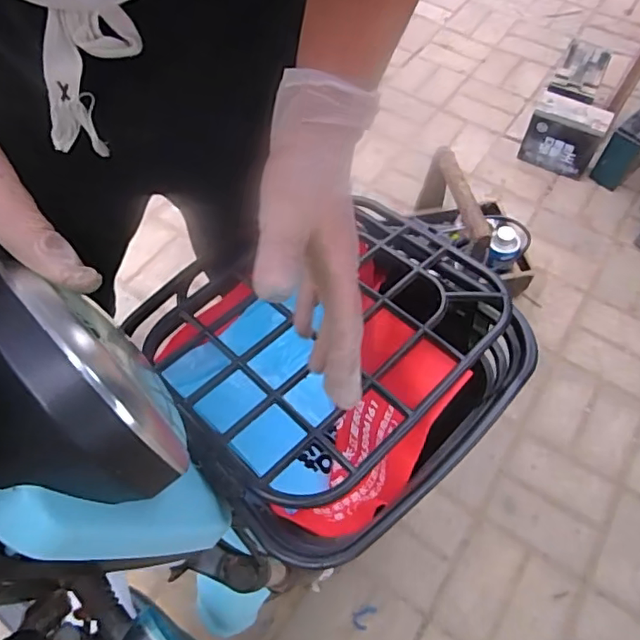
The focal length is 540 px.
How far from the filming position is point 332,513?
50.5 centimetres

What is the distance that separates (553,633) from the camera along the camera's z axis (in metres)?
0.890

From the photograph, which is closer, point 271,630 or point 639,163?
point 271,630

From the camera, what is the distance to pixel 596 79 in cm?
137.2

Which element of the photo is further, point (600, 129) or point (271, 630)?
point (600, 129)

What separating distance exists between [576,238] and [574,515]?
639 millimetres

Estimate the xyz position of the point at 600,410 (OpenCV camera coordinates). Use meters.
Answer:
(0.562, 0.181, 1.089)

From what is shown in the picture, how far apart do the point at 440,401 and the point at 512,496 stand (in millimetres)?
637

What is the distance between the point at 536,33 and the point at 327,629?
183.3cm

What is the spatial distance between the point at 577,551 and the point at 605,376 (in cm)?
36.0

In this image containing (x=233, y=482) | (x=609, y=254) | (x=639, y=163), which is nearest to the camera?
(x=233, y=482)

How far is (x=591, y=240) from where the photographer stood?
1304 mm

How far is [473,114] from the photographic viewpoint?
156.1cm

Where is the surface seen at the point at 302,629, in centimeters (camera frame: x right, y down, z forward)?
(-2.8, 50.0, 87.9)

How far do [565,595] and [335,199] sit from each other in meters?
0.906

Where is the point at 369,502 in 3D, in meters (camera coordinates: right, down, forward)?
(0.047, 0.173, 0.515)

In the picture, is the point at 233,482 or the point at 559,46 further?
the point at 559,46

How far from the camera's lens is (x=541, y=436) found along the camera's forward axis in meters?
1.025

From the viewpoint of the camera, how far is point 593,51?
1413 mm

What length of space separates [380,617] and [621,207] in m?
1.103

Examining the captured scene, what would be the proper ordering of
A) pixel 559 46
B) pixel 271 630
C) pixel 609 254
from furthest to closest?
1. pixel 559 46
2. pixel 609 254
3. pixel 271 630

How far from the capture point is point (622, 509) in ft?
3.253

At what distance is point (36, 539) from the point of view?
0.250m
